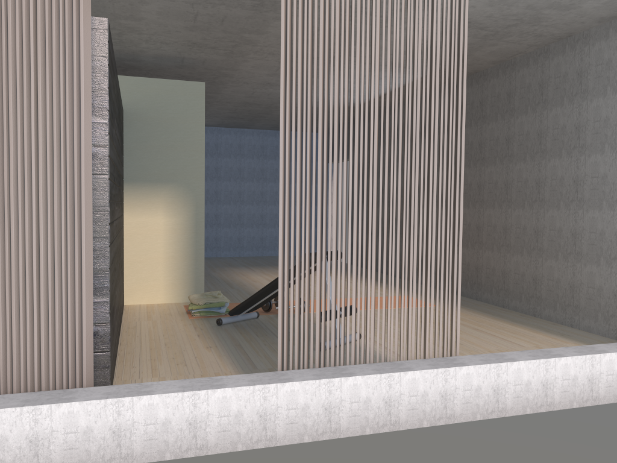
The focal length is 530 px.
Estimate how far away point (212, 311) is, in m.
5.508
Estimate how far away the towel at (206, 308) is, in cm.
552.4
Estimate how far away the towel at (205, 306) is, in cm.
550.7
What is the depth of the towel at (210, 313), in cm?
555.1
